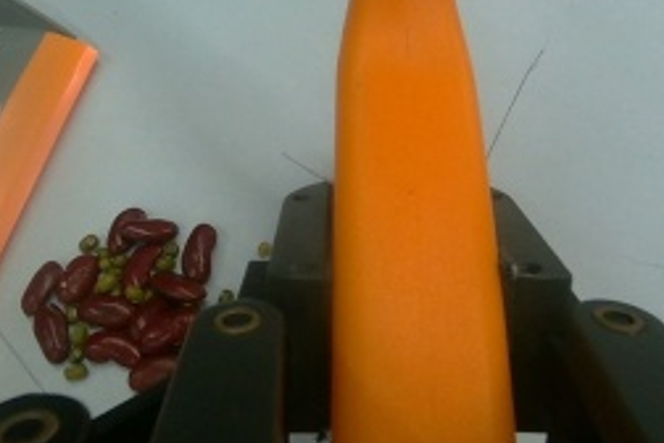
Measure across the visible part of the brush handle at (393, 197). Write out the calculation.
True size ≈ 2.3 cm
Edges: (335, 197), (491, 197)
Size in pixels = 491 - 335 = 156 px
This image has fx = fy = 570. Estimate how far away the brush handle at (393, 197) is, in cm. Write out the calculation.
Depth = focal length × true size / size in pixels = 570 × 2.3 / 156 = 8.4 cm
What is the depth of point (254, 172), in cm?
17.3
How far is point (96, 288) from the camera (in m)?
0.149
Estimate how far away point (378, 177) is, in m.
0.086
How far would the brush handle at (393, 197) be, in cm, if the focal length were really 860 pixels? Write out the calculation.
Depth = focal length × true size / size in pixels = 860 × 2.3 / 156 = 12.7 cm
